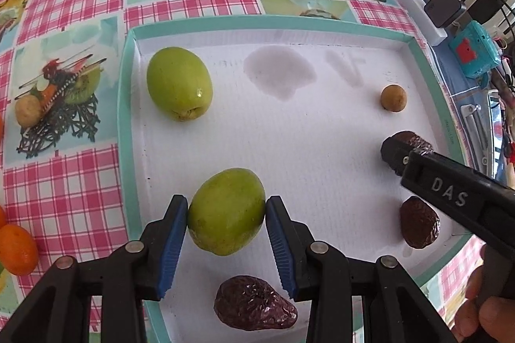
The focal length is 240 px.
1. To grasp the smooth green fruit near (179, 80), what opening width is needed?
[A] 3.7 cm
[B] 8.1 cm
A
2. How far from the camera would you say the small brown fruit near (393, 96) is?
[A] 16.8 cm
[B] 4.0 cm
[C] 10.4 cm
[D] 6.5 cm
A
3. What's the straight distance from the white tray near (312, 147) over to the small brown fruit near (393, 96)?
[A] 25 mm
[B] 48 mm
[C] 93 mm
C
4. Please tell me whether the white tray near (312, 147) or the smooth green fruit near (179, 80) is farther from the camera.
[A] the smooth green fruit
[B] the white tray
B
